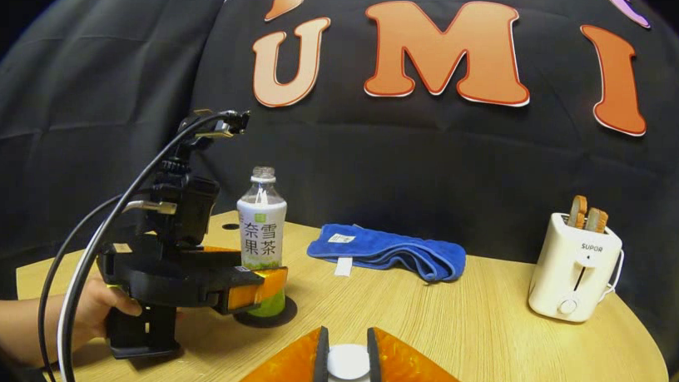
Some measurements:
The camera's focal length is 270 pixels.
(1) Give me the depth of pixel (x=299, y=246).
(1) 57.5 centimetres
(2) 93.7 centimetres
Solution: (1)
(2) If I'm looking through this camera, how far away is pixel (x=494, y=287)?
(1) 25.1 centimetres
(2) 16.5 centimetres
(3) 38.2 centimetres
Solution: (3)
(3) Give the depth of pixel (x=332, y=111) relative to the camera.
(1) 60.9 centimetres
(2) 115.5 centimetres
Solution: (1)
